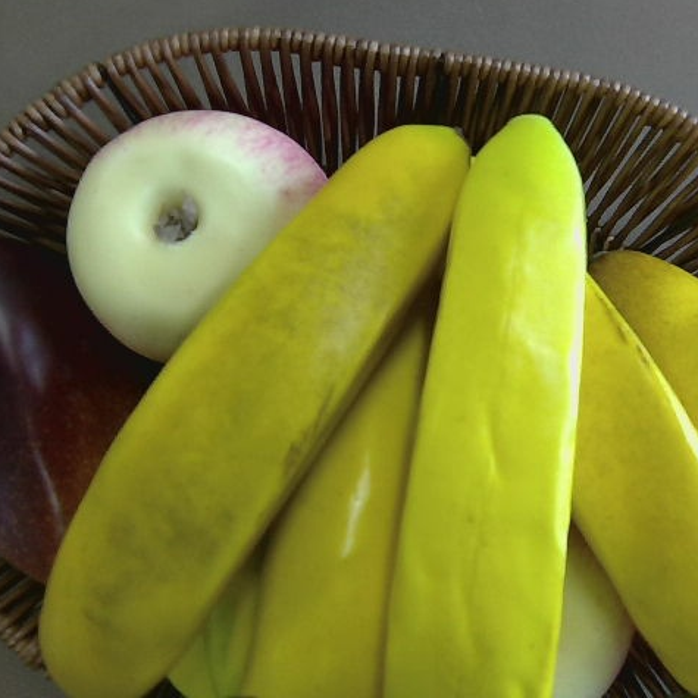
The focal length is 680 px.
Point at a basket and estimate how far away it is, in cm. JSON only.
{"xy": [676, 194], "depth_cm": 23.4}
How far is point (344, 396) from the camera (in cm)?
15.8
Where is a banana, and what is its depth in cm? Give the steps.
Position in the image: (379, 204)
Edges: (175, 355), (317, 450)
Span in pixels = √((317 - 175)² + (450 - 355)²) = 171 px
Real span ≈ 4.1 cm
Depth = focal length · real span / span in pixels = 680 · 4.1 / 171 = 16.3 cm
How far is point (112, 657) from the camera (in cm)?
15.3
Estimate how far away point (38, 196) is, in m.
0.230
